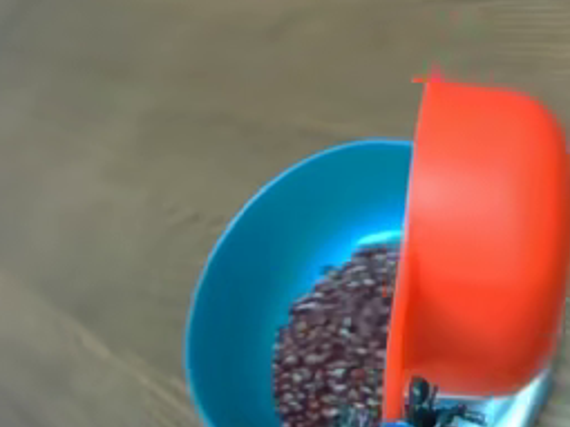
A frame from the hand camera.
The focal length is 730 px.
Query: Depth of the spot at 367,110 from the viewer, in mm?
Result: Approx. 550 millimeters.
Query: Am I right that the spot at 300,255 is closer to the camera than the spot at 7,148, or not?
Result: Yes.
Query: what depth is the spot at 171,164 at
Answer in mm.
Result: Approx. 656 millimeters.
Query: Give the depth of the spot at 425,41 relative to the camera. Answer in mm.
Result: Approx. 554 millimeters.
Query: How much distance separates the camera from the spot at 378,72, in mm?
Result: Approx. 566 millimeters.
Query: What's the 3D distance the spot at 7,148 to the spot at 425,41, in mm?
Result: Approx. 493 millimeters.
